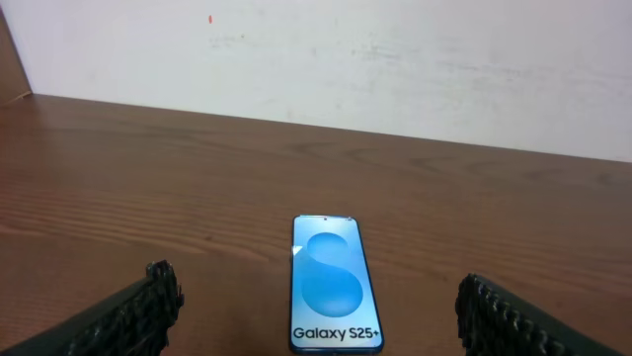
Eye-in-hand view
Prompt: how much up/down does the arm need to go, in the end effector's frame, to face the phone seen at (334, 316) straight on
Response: Down 147 millimeters.

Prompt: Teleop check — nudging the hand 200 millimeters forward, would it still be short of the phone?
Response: No.

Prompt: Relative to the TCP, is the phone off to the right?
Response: Yes.

